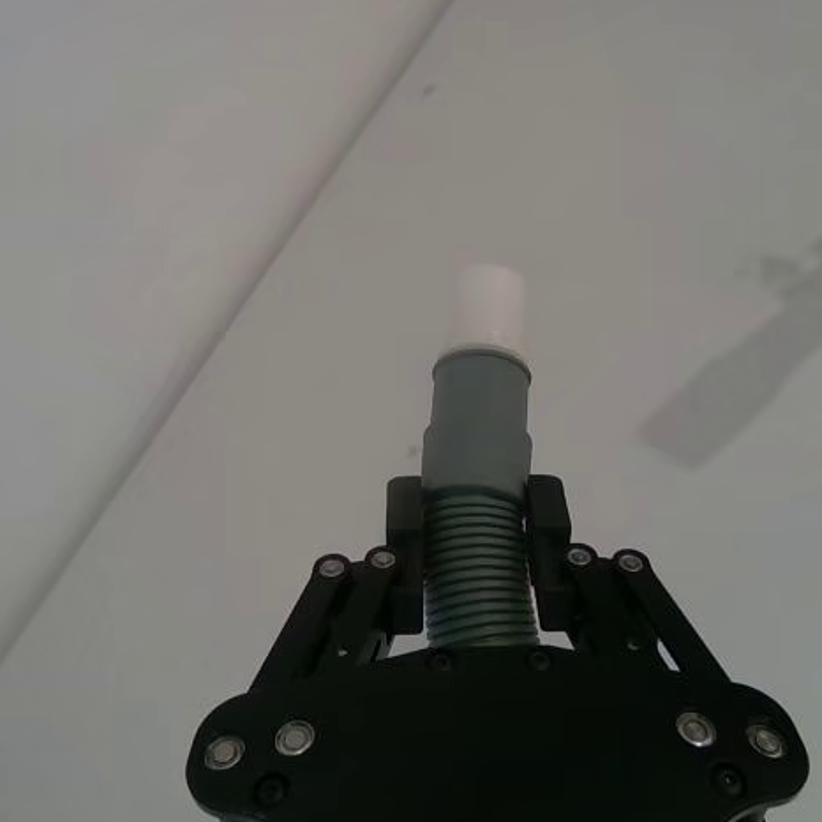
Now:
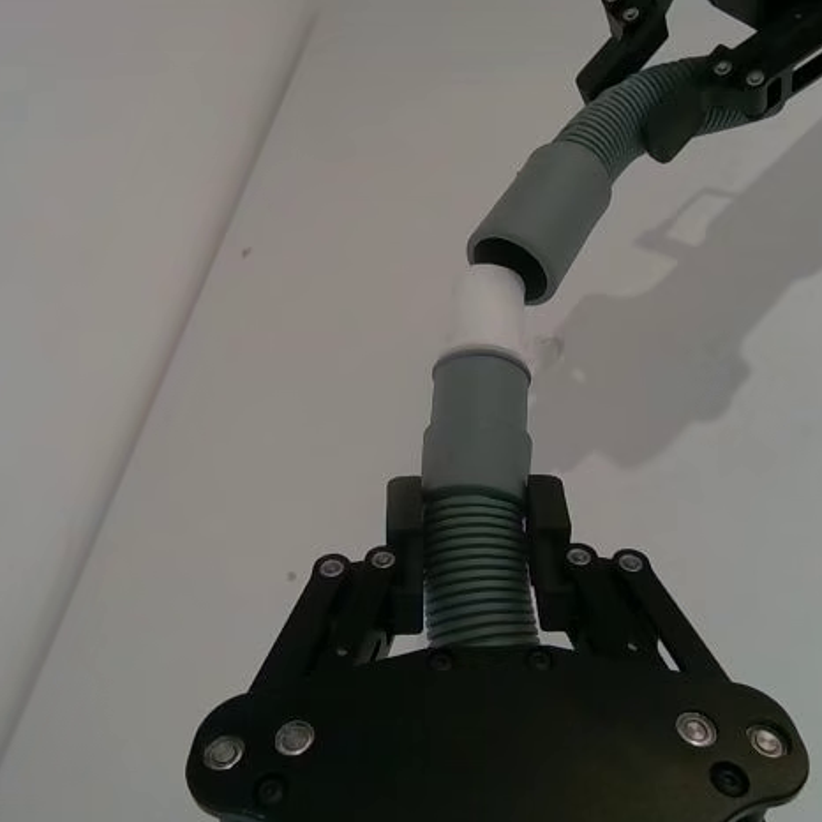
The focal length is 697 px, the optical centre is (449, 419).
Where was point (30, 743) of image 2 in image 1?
[144, 511]
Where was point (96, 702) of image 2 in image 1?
[215, 494]
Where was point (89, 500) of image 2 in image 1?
[249, 286]
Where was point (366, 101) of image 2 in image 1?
out of view
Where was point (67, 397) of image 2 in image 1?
[255, 169]
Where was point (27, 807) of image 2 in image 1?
[131, 571]
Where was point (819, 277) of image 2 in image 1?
out of view
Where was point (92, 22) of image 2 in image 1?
out of view
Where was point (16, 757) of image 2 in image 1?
[129, 520]
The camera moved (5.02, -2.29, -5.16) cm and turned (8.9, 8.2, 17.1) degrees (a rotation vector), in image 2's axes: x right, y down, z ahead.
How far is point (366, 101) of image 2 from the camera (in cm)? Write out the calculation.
Same point in image 1: out of view, so can't triangulate
Depth by eye ≈ 54.4 cm
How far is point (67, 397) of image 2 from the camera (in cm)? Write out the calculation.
Same point in image 1: (255, 169)
Lens distortion: small
Corrected for the turn = (255, 169) rotated by (-8.9, -8.2, -17.1) degrees = (101, 357)
Parallax in y = 357 − 397 = -40 px
Pixels from centre = 357 − 419 = -62 px
Depth = (focal length × move down − pixels from centre × move ahead) ÷ parallax = (697 × (-2.29) − (-62) × (-5.16)) ÷ (-40) = (-1596.13 − 319.92) ÷ (-40) = -1916.05 ÷ (-40) = 47.9 cm
